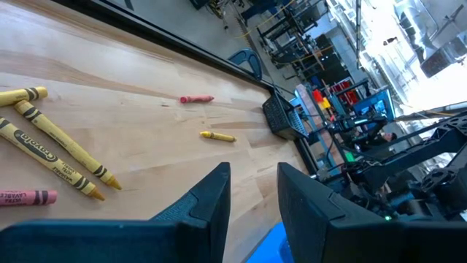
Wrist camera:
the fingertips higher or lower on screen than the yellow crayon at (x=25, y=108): Lower.
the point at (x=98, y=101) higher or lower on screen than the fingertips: Higher.
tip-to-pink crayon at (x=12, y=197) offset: Left: 5.5 inches, down: 1.0 inches, forward: 0.7 inches.
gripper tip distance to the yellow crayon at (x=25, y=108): 6.7 inches.
